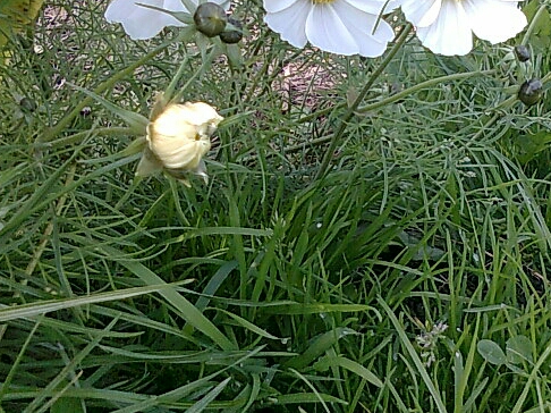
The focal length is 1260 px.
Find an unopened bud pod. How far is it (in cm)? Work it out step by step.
Pixel: (181, 135)
Edge pixels: (157, 160), (210, 107)
Apparent size = √((210 - 157)² + (160 - 107)²) = 75 px
True size ≈ 2.5 cm
Distance = focal length · true size / apparent size = 1260 · 2.5 / 75 = 42.0 cm
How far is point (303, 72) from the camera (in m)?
0.624
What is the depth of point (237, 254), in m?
0.533
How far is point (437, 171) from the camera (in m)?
0.607
